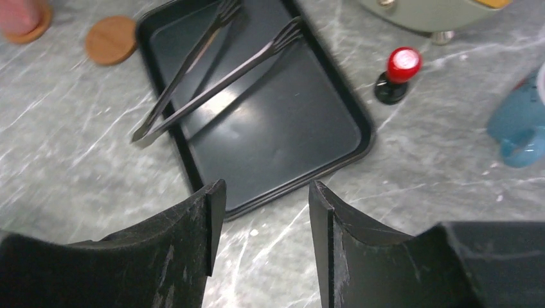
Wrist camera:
the blue cup located at (515, 126) distance to camera (cm): 28.6
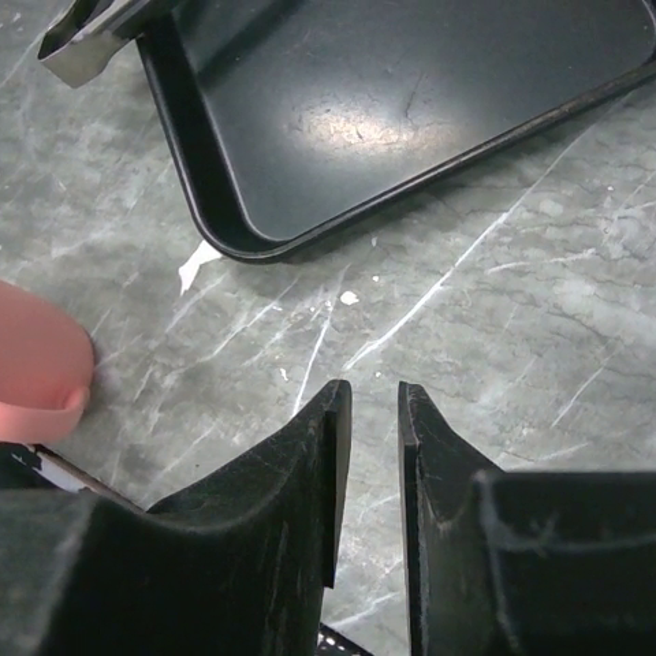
the black tray located at (335, 99) distance to camera (cm): 29.2
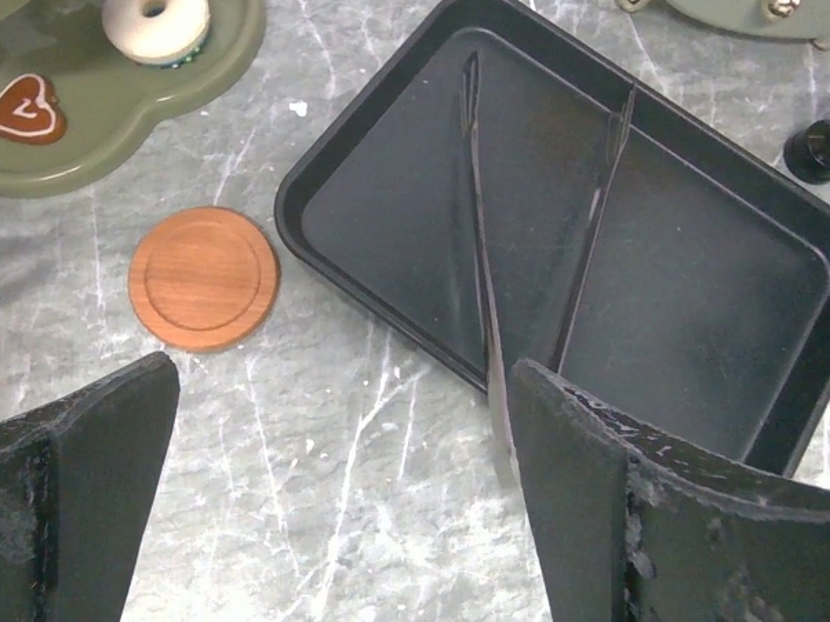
the black tray located at (725, 290) distance to camera (cm): 39.1
